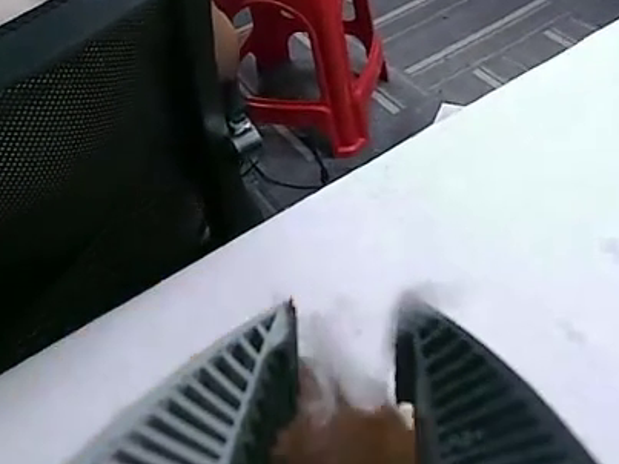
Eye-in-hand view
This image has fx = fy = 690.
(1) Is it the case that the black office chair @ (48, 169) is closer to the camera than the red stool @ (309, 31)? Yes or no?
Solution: yes
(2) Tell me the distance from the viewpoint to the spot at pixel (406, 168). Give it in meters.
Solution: About 0.494 meters.
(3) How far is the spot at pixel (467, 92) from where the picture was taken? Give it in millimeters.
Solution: About 1638 millimeters from the camera.
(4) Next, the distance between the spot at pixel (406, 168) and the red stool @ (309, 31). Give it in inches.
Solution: About 37.2 inches, straight-line.
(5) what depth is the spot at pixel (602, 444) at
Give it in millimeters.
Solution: About 350 millimeters.
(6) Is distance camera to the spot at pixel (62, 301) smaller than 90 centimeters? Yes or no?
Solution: yes
